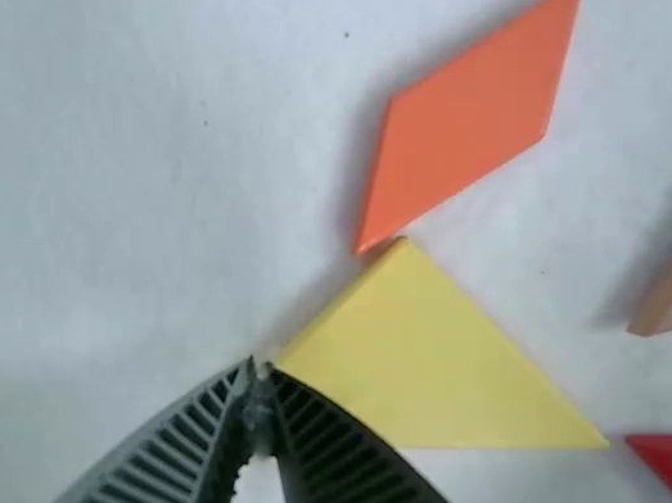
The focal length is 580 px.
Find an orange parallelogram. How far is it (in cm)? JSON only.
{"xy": [473, 112], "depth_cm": 12.4}
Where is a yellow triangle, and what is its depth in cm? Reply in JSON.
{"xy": [428, 368], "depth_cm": 12.9}
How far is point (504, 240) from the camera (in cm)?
13.6
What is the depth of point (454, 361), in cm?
12.9
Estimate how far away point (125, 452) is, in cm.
9.9
